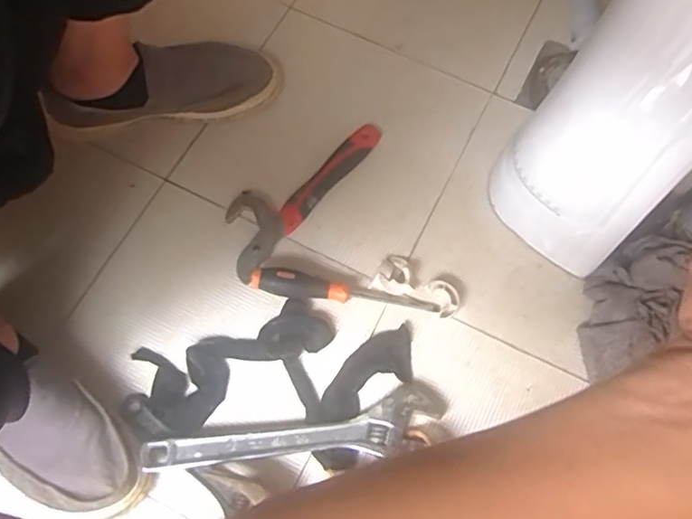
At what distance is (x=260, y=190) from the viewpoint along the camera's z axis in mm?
674

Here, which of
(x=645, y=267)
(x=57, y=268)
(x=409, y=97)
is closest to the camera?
(x=645, y=267)

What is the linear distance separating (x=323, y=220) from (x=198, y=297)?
16.3 cm

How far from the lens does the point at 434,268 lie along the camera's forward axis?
2.091 ft

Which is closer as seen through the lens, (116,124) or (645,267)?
(645,267)

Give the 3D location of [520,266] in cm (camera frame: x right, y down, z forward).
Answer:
(19.8, 0.8, 63.8)

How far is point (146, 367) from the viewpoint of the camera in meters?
0.601

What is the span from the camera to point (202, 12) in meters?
0.770

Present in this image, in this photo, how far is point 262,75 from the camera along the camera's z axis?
2.296ft

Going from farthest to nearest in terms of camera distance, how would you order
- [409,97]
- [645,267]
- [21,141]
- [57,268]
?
[409,97], [57,268], [645,267], [21,141]

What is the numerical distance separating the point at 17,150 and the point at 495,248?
480 mm

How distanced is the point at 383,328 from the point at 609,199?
26.0 centimetres

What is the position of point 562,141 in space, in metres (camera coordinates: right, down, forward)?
(0.203, -0.111, 0.527)

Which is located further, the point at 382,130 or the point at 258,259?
the point at 382,130

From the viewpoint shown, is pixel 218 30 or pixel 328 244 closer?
pixel 328 244

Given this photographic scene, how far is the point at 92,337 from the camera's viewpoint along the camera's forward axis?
0.605 m

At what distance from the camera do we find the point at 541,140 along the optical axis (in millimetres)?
550

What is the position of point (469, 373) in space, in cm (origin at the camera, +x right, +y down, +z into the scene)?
(13.0, 12.1, 59.6)

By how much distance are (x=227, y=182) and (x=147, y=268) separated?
0.133 meters

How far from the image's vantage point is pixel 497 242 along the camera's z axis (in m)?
0.649

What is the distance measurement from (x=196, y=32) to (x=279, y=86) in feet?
0.485

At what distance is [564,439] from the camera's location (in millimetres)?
192

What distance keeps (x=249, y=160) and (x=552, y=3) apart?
460mm
